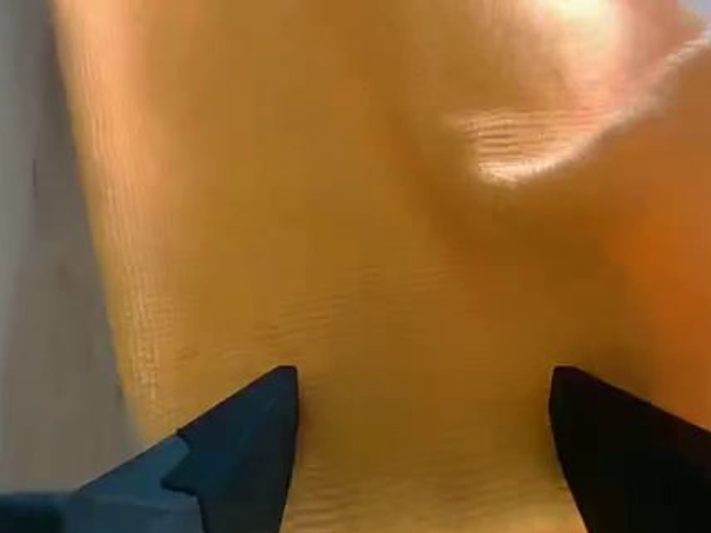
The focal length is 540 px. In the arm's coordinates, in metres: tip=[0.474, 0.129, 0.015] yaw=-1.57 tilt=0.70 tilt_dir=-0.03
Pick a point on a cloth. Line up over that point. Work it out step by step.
Cloth: pixel (442, 196)
Spot straight below the gripper: (434, 399)
Offset right in the picture ≈ 0.003 m
Offset up in the picture ≈ 0.049 m
Picture right, in the arm's axes = (cos(yaw), sin(yaw)) = (cos(-1.57), sin(-1.57)) = (0.001, -1.000)
Picture up, in the arm's axes = (-sin(yaw), cos(yaw)) = (1.000, 0.001)
Move = offset right × picture right + offset up × picture up = 0.003 × (0.001, -1.000) + 0.049 × (1.000, 0.001) = (0.049, -0.003) m
Target = tip + move = (0.474, 0.129) + (0.049, -0.003) = (0.523, 0.126) m
Length of the move = √(0.049² + (-0.003)²) = 0.049 m
Lined up to begin with (within 0.02 m)? 0.049 ≥ 0.02, so no
